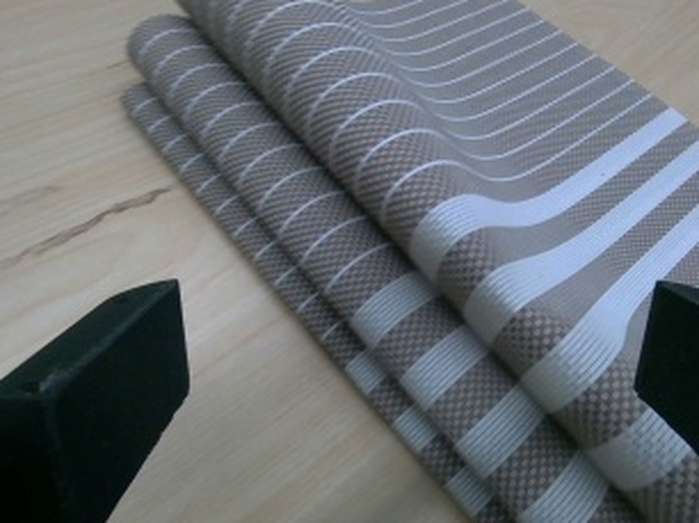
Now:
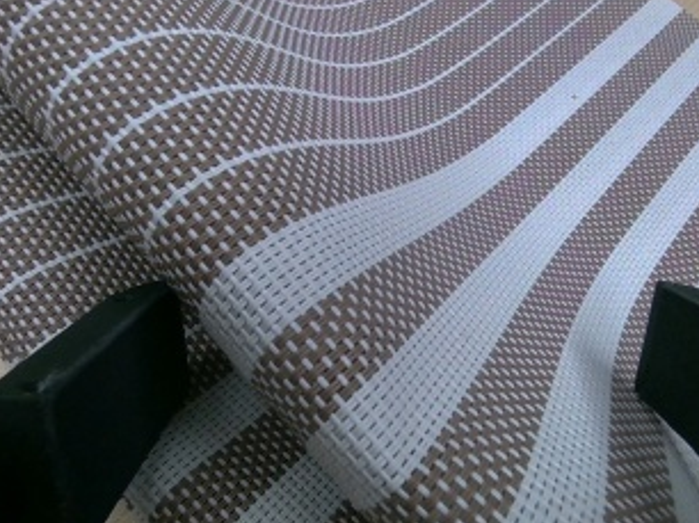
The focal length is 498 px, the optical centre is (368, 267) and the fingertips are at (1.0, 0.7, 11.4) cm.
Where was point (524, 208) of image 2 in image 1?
[569, 235]
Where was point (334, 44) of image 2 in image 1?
[455, 122]
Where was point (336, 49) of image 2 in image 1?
[455, 126]
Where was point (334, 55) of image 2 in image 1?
[456, 129]
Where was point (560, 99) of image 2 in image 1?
[593, 175]
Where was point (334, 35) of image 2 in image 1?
[453, 119]
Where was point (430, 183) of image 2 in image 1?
[511, 207]
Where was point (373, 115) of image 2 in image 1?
[477, 164]
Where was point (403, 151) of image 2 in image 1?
[495, 187]
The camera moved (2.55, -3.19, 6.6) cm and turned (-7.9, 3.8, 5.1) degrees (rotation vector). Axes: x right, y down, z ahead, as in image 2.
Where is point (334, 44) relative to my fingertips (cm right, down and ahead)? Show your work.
Same point in image 1: (455, 122)
Lens distortion: small
Without the rotation = (455, 122) rotated by (7.9, -3.8, -5.1) degrees = (408, 39)
Disparity in x = 408 - 334 = 74 px
Pixels from centre = 408 - 368 = 40 px
Depth = (focal length * move right - pixels from centre * move ahead) / disparity = (498 * 2.55 - 40 * 6.6) / 74 = (1269.9 - 264) / 74 = 1005.9 / 74 = 13.6 cm
Right of the camera = (x - centre x) * depth / focal length = (334 - 368) * 13.6 / 498 = -0.9 cm
Down from the camera = (y - centre y) * depth / focal length = (44 - 267) * 13.6 / 498 = -6.1 cm
From the fingertips = (right, down, depth) - fingertips = (-0.9, -6.1, 13.6) - (1.0, 0.7, 11.4) = (-1.9, -6.8, 2.2) cm
Would the fingertips close on that exact spot? no
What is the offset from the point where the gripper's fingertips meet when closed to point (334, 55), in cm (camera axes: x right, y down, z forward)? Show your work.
Same point in image 1: (456, 129)
Lens distortion: small
Without the rotation = (456, 129) rotated by (7.9, -3.8, -5.1) degrees = (410, 47)
Disparity in x = 410 - 334 = 76 px
Pixels from centre = 410 - 368 = 42 px
Depth = (focal length * move right - pixels from centre * move ahead) / disparity = (498 * 2.55 - 42 * 6.6) / 76 = (1269.9 - 277.2) / 76 = 992.7 / 76 = 13.1 cm
Right of the camera = (x - centre x) * depth / focal length = (334 - 368) * 13.1 / 498 = -0.9 cm
Down from the camera = (y - centre y) * depth / focal length = (55 - 267) * 13.1 / 498 = -5.6 cm
From the fingertips = (right, down, depth) - fingertips = (-0.9, -5.6, 13.1) - (1.0, 0.7, 11.4) = (-1.9, -6.3, 1.7) cm
Would the fingertips close on that exact spot? no
